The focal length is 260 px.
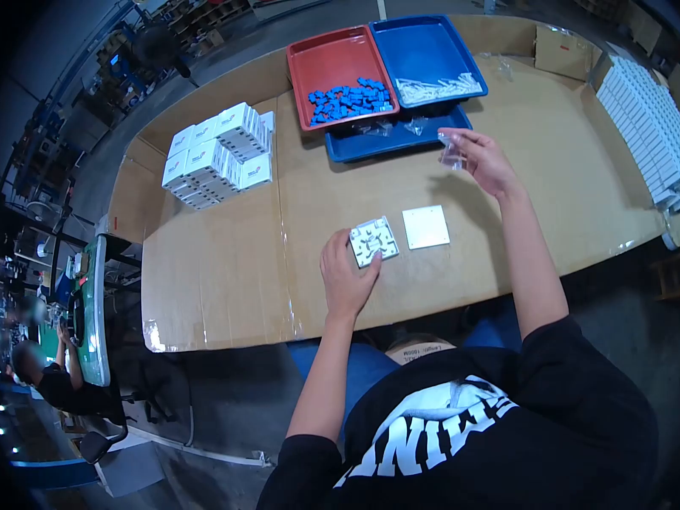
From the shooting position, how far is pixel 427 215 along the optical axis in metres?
0.530

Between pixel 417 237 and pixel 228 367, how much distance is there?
1223 mm

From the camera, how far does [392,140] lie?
0.591 meters

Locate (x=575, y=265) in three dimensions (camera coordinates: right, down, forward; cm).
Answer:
(52.9, 1.9, 41.1)

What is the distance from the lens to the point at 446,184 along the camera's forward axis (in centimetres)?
53.9

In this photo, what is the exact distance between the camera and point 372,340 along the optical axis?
106.4 cm

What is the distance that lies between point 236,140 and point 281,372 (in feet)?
3.414

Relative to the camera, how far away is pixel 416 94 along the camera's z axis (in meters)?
0.539

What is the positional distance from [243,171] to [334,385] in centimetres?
58.6

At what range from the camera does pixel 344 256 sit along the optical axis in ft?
1.636

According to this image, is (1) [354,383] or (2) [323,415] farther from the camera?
(1) [354,383]

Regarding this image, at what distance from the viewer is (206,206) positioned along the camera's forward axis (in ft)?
2.253

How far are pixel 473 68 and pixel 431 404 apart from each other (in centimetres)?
79.3

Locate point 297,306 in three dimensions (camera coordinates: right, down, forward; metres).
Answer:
(-0.093, 0.112, 0.560)

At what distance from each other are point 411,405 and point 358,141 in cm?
59.7

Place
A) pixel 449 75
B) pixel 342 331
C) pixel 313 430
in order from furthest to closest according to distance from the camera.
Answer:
pixel 449 75, pixel 342 331, pixel 313 430

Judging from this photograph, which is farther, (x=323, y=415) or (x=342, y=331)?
(x=342, y=331)

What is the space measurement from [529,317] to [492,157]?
0.270 metres

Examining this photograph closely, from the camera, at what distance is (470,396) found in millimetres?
344

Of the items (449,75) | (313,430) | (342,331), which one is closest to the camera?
(313,430)

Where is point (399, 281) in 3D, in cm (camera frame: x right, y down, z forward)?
(12.0, 5.3, 52.1)

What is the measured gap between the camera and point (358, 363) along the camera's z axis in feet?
1.848

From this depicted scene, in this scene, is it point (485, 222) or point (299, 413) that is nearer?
point (299, 413)
